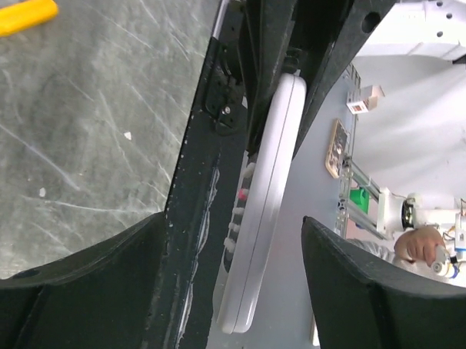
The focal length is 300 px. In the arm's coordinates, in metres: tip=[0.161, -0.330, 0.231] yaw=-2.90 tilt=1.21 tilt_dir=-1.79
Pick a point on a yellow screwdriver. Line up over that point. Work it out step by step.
Yellow screwdriver: at (18, 17)
Going straight down, the gripper lands at: (233, 222)
Offset right in the picture ≈ -0.060 m
Offset up in the picture ≈ 0.169 m
Picture right, in the arm's axes = (cos(yaw), sin(yaw)) = (cos(-2.90), sin(-2.90)) = (-0.971, -0.239)
Picture up, in the arm's axes = (-sin(yaw), cos(yaw)) = (0.239, -0.971)
Move = offset right · picture right + offset up · picture up = -0.060 · (-0.971, -0.239) + 0.169 · (0.239, -0.971) = (0.099, -0.150) m
New position = tip + move = (0.161, -0.330) + (0.099, -0.150) = (0.260, -0.480) m
Length of the move = √(0.099² + (-0.150)²) = 0.180 m
Already lined up (within 0.02 m)? 0.180 ≥ 0.02, so no
